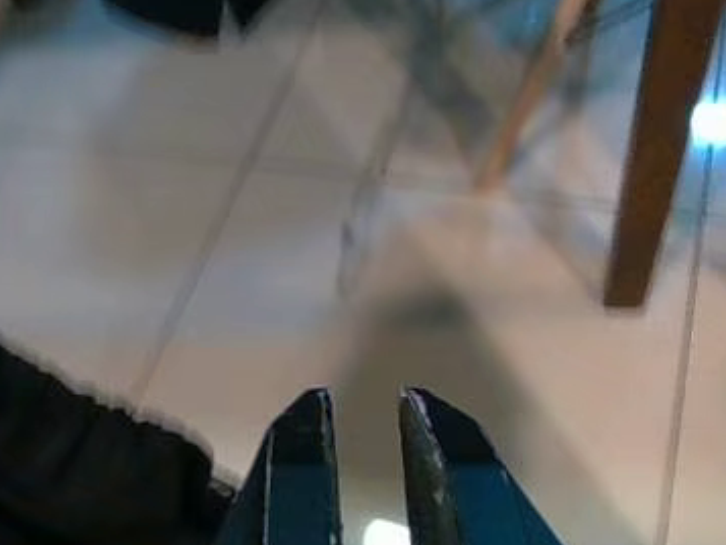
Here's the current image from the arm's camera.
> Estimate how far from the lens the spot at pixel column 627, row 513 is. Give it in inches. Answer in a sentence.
In camera coordinates, the spot at pixel column 627, row 513 has a depth of 31.4 in.
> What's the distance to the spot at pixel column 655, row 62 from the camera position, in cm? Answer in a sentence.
In this image, the depth of the spot at pixel column 655, row 62 is roughly 66.3 cm.
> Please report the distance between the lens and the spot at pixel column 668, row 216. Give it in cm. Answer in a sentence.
The distance from the camera to the spot at pixel column 668, row 216 is 78.8 cm.
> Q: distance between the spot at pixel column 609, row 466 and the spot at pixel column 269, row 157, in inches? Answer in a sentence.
The Euclidean distance from the spot at pixel column 609, row 466 to the spot at pixel column 269, row 157 measures 23.1 in.
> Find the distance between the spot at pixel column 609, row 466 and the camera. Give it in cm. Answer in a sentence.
Along the camera's viewing axis, the spot at pixel column 609, row 466 is 82.3 cm out.
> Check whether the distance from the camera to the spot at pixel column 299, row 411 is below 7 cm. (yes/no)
no
